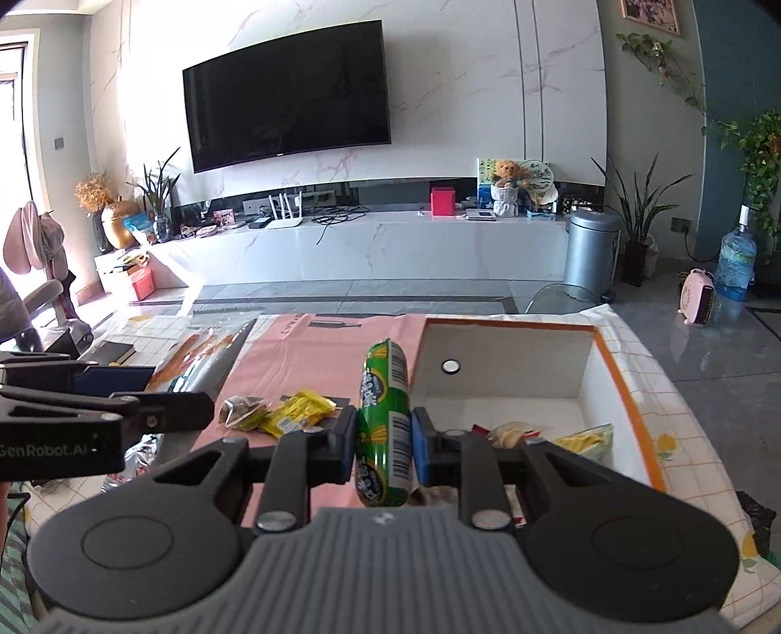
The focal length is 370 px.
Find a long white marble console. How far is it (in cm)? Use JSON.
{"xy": [383, 245], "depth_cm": 183.0}
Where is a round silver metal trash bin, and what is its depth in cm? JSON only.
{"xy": [595, 232], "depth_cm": 140.7}
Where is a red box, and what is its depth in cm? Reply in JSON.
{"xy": [443, 196], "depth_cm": 181.5}
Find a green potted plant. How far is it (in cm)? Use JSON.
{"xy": [638, 212], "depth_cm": 156.0}
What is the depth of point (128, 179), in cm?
203.2
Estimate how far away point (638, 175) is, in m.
1.608
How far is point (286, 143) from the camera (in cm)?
175.7
